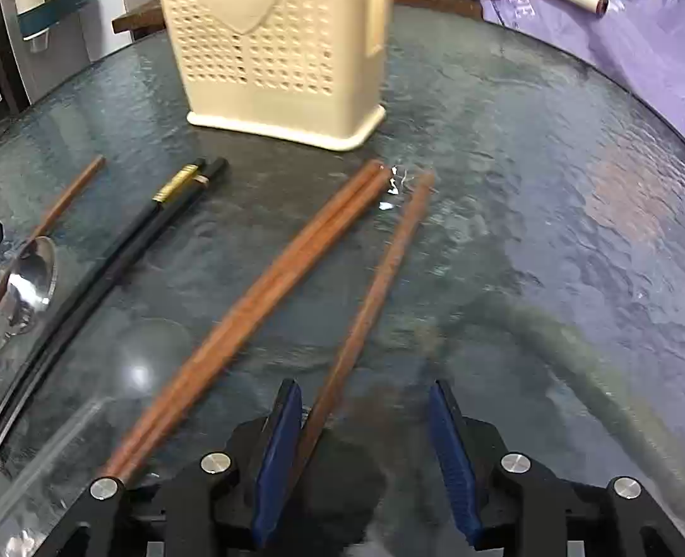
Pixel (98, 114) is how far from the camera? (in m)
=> Roughly 0.290 metres.
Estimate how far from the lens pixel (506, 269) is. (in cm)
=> 16.9 centimetres from the camera.
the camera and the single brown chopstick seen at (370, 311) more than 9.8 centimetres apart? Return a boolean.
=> true
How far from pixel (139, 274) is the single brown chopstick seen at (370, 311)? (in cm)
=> Close to 11.1 centimetres.
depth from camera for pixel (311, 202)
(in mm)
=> Approximately 197 millimetres.
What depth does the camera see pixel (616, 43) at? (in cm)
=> The camera is 44.0 centimetres from pixel (616, 43).
